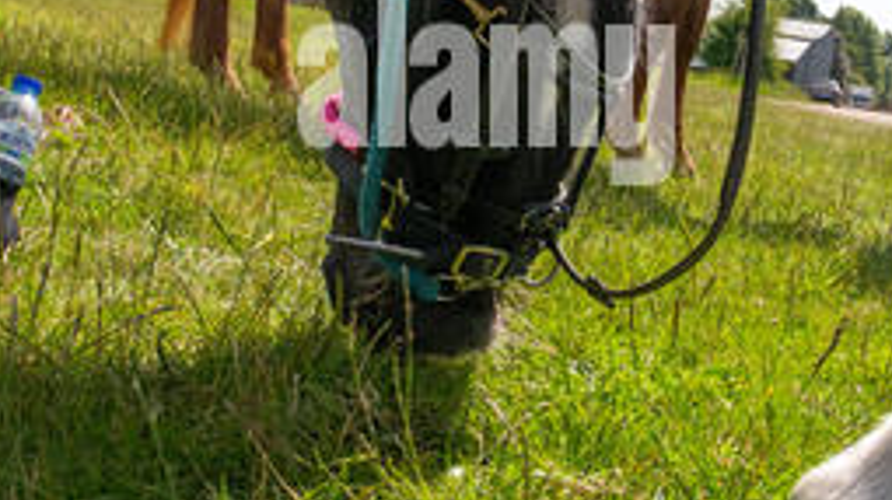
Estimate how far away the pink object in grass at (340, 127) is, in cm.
182.9
